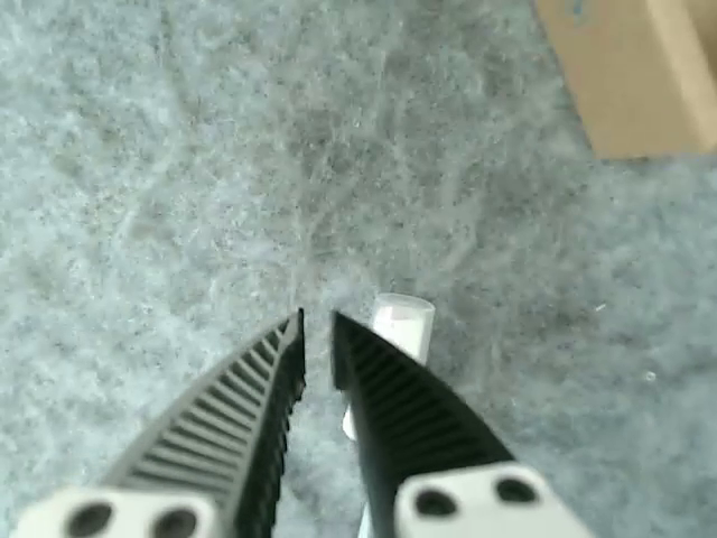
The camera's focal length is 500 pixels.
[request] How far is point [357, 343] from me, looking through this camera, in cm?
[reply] 12.0 cm
